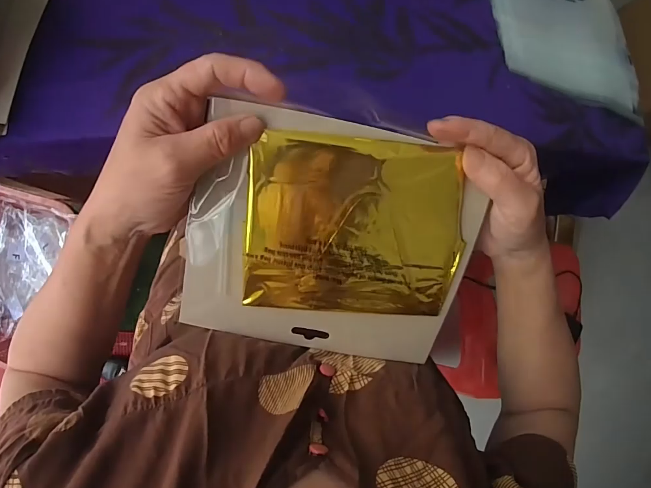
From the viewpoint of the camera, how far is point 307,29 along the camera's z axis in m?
0.298

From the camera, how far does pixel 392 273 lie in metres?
0.270

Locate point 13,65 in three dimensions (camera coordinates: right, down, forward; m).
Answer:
(-0.262, -0.148, 0.235)

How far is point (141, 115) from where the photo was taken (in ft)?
0.633

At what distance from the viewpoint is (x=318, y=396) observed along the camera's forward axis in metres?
0.255

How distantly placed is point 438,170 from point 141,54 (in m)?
0.246

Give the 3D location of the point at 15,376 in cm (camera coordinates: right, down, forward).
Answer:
(-24.9, 11.9, 24.3)

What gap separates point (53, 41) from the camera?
24.8 cm

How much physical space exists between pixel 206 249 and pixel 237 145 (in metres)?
0.080

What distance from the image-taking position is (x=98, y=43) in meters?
0.260

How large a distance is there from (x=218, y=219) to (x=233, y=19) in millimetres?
173

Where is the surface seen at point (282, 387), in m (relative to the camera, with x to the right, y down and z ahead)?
(-0.026, 0.095, 0.250)

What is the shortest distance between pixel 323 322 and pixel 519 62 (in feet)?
1.021

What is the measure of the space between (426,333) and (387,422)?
80 mm

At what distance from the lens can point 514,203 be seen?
236 mm

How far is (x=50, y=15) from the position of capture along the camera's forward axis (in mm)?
246

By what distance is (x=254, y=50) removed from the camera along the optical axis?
290 mm
